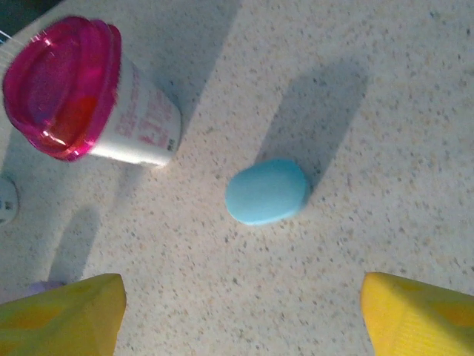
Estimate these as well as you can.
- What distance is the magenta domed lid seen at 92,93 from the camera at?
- ~6.8 inches
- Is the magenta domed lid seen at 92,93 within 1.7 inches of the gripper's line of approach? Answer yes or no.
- No
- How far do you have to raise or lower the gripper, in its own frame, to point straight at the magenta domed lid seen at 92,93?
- 1.7 inches up
